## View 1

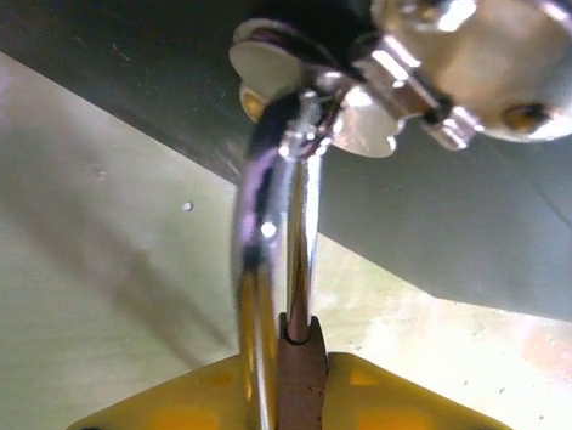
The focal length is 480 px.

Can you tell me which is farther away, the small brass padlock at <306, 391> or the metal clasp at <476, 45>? the small brass padlock
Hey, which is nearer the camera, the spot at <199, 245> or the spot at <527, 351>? the spot at <199, 245>
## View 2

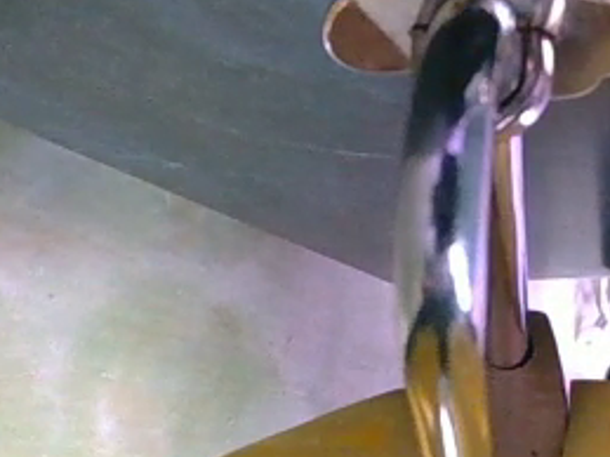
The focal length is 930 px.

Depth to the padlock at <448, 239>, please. 6.1 cm
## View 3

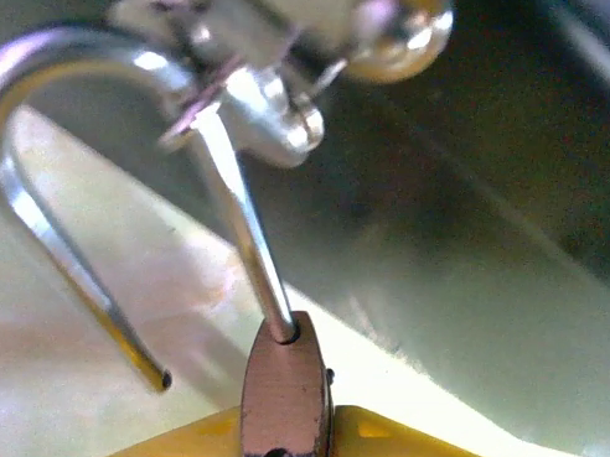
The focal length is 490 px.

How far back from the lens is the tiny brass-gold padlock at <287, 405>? 7.5 cm
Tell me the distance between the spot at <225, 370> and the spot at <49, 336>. 3.5 cm
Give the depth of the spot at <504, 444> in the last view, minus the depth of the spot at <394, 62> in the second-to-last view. 4.0 cm
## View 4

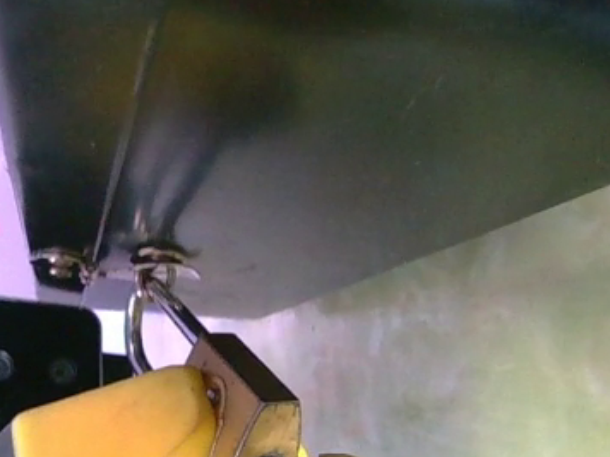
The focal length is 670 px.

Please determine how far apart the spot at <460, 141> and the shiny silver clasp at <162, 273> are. 9.3 cm
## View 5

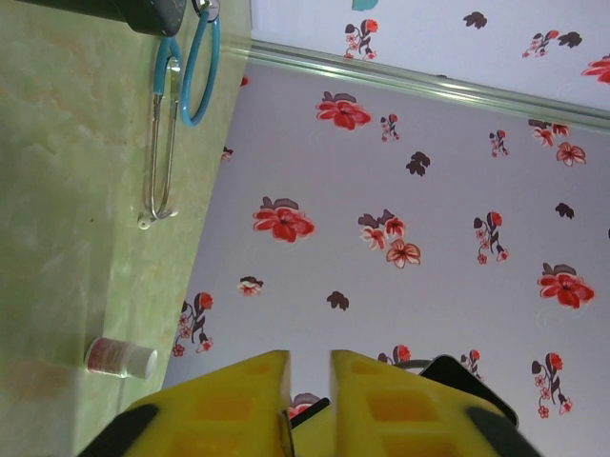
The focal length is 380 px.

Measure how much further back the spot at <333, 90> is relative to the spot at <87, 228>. 54.1 cm
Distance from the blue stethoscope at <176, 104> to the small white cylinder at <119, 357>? 25.1 cm
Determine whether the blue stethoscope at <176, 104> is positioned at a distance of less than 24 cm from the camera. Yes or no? no
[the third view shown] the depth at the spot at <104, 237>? 9.6 cm
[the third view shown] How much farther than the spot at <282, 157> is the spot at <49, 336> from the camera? 2.3 cm
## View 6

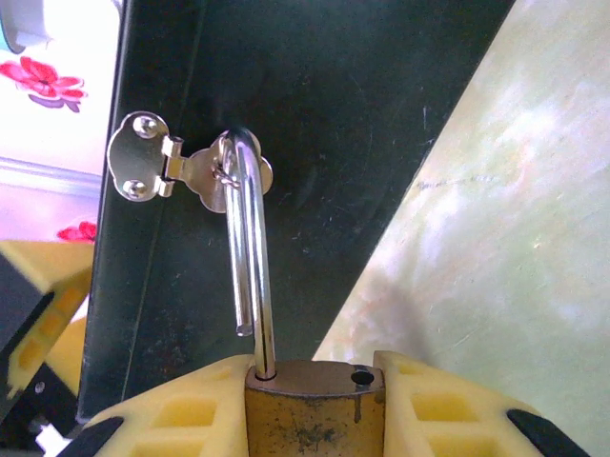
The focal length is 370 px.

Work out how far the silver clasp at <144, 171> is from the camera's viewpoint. 8.9 cm
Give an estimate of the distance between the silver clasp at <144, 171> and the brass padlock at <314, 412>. 6.6 cm
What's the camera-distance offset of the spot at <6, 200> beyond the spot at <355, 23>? 58.7 cm
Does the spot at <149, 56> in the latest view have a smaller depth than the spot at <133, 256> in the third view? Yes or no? yes
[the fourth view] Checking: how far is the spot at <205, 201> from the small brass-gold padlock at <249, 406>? 3.5 cm
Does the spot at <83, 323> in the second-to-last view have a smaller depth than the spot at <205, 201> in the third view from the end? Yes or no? no
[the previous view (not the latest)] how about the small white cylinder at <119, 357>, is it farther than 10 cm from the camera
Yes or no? yes
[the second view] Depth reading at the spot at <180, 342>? 15.7 cm
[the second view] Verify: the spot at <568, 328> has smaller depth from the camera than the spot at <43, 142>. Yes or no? no
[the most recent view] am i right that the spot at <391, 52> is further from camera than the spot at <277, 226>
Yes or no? no
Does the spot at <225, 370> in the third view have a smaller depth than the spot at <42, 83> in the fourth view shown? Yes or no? no
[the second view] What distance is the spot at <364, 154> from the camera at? 12.2 cm
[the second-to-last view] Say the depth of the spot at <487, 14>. 64.8 cm
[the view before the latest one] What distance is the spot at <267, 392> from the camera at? 6.8 cm
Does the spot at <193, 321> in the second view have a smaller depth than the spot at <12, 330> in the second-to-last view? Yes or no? yes
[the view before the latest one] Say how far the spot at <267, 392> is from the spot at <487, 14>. 77.8 cm
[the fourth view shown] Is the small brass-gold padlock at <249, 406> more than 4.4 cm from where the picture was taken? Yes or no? yes
